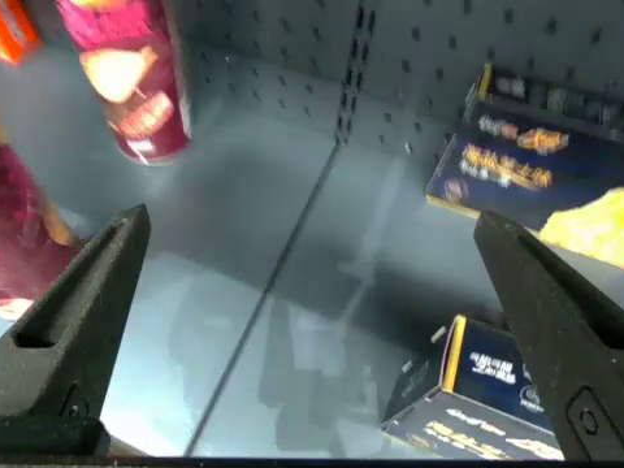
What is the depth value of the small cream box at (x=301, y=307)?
Not in this picture.
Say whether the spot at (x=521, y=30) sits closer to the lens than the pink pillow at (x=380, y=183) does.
Not in the image.
At which pixel can you see a dark blue box, and how far away, in inches?
(x=489, y=389), 6.8 inches
